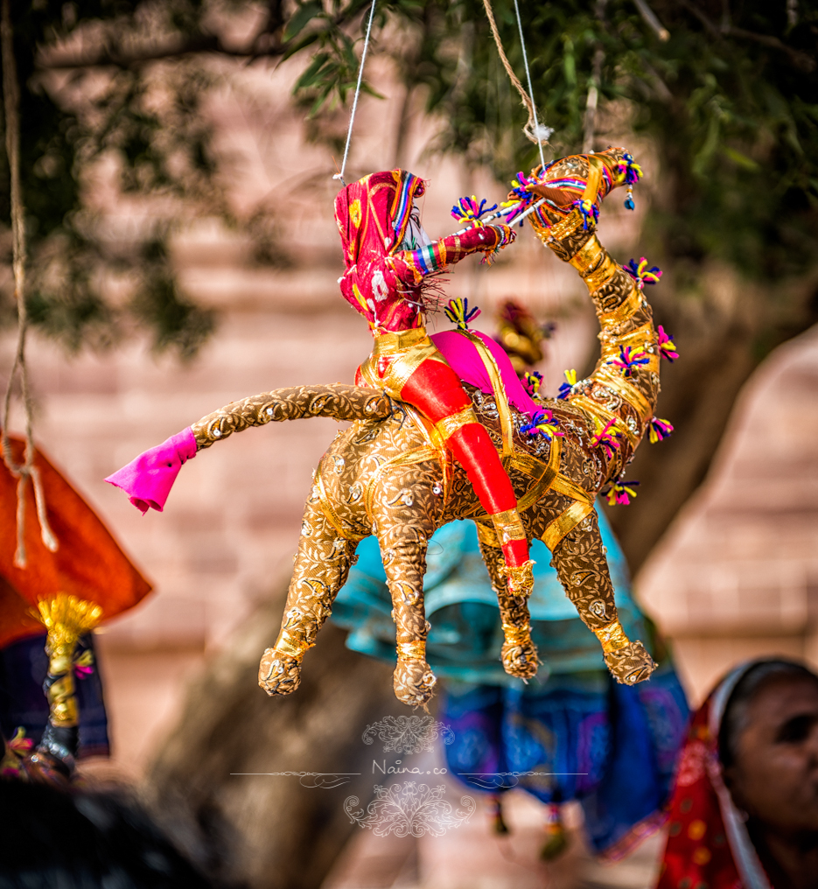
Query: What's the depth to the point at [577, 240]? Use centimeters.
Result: ~82cm
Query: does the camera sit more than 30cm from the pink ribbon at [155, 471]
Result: yes
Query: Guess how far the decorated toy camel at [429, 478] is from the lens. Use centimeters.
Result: ~76cm
